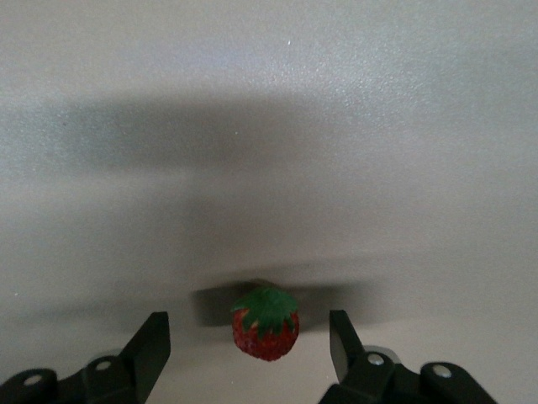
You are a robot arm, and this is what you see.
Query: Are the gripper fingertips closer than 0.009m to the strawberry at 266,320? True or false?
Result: False.
